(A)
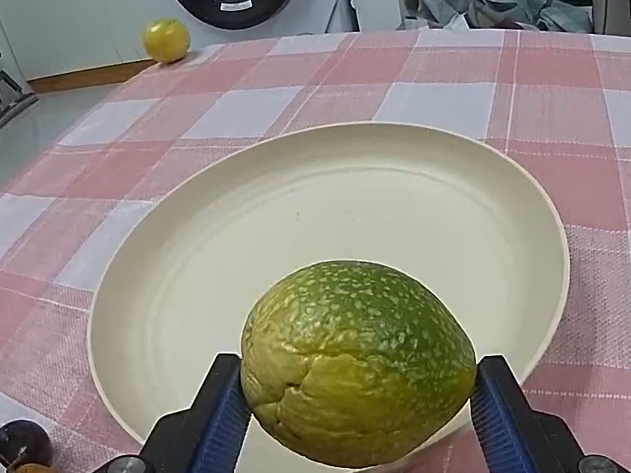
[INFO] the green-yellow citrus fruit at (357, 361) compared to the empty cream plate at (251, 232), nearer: green-yellow citrus fruit
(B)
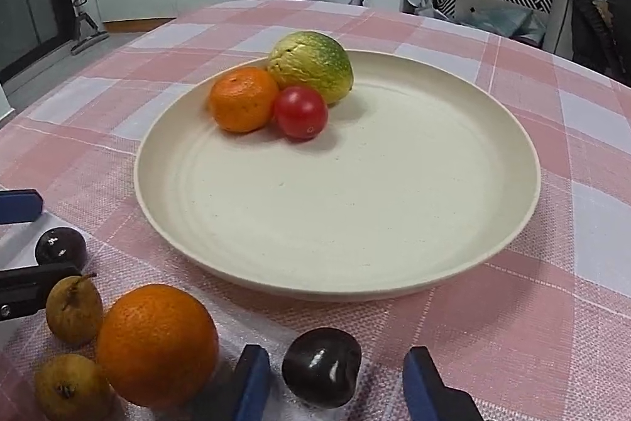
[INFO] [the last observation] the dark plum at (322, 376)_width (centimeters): 2.4
